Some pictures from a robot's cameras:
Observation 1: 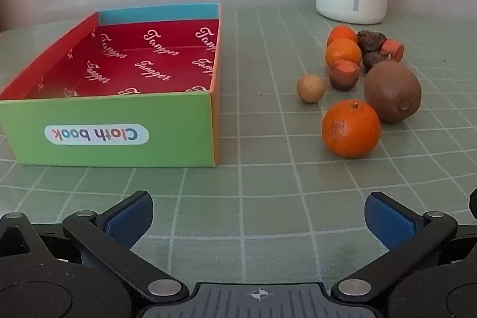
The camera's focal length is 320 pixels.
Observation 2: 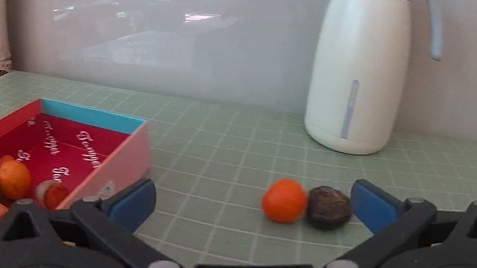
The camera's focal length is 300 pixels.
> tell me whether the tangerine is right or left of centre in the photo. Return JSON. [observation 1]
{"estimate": "right"}
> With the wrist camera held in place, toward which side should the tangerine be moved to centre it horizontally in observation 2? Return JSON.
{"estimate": "right"}
